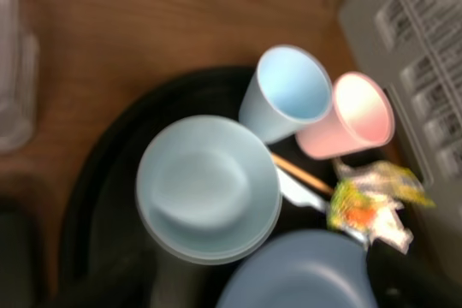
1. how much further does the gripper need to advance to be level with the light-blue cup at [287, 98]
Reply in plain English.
The axial distance from the jaws to the light-blue cup at [287, 98] is 0.224 m.
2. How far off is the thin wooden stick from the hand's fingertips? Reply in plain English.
Right now, the thin wooden stick is 0.229 m from the gripper tips.
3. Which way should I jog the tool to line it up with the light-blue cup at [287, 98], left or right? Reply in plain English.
Relative to the gripper, the light-blue cup at [287, 98] is on the right.
